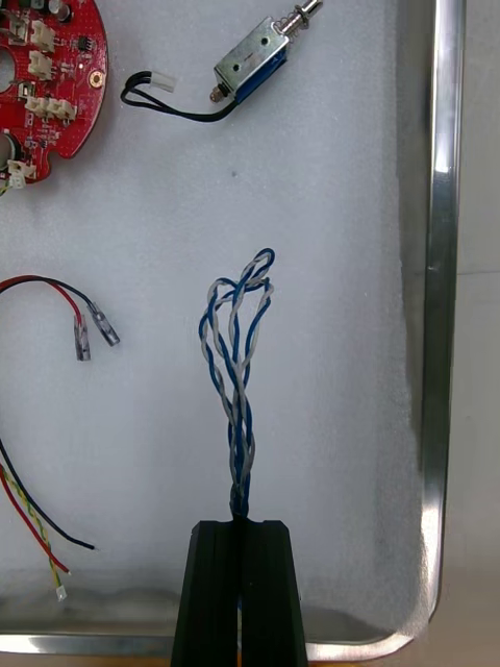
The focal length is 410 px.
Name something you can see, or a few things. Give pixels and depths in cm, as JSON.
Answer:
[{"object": "circuit board", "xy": [47, 83], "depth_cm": 17.3}, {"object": "tray", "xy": [444, 208], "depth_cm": 16.9}]

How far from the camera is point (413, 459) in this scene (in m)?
0.20

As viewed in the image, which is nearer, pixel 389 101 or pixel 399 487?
pixel 389 101

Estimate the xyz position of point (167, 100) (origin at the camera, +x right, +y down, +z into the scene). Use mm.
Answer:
(-33, -104, 182)

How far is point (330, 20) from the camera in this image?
0.17 meters

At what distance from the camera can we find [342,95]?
0.583ft

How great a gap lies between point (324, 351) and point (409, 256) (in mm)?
58

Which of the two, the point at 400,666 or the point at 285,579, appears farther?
the point at 400,666

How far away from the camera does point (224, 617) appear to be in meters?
0.08

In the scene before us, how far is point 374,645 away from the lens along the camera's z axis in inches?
7.25

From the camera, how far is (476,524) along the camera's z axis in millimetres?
206

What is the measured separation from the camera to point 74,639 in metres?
0.20

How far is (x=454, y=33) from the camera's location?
155 mm

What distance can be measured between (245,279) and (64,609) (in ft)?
0.62

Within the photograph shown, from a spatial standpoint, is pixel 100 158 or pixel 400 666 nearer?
pixel 100 158

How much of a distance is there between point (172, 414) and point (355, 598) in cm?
12.8

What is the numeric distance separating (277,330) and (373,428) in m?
0.07

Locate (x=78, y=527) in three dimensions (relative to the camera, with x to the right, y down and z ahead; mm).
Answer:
(-84, 101, 211)
